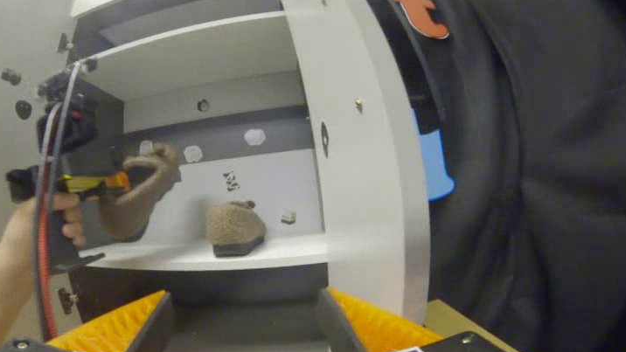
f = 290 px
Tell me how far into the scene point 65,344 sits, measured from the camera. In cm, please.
5.6 cm

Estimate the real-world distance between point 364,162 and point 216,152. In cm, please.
55.0 cm

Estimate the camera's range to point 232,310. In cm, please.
53.8 cm

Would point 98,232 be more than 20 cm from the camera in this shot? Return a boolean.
True

